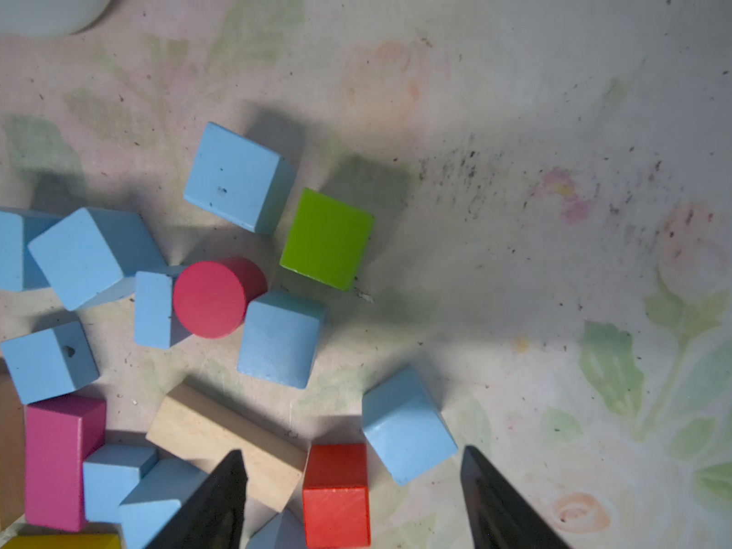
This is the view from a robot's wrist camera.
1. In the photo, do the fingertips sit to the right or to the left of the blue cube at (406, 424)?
left
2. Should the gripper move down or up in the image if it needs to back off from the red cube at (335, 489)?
up
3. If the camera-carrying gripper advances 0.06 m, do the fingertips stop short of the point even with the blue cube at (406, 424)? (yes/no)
No.
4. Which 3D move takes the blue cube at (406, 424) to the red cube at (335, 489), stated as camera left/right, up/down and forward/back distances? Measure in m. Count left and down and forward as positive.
(+0.030, +0.029, +0.005)
